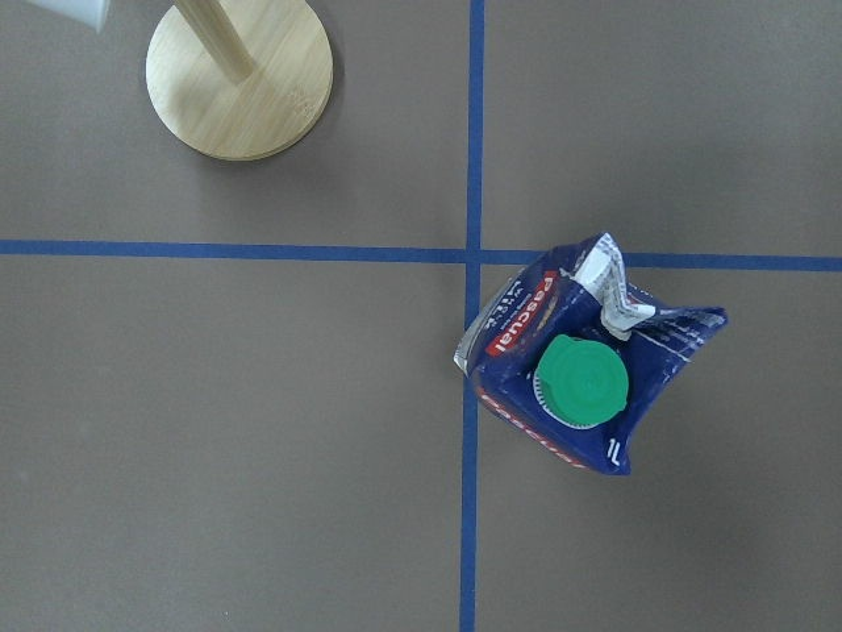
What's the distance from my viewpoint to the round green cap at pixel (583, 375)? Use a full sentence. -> Seen from the camera, the round green cap at pixel (583, 375) lies at a depth of 21.9 centimetres.
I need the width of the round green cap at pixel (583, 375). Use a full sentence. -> The round green cap at pixel (583, 375) is roughly 3.4 centimetres across.
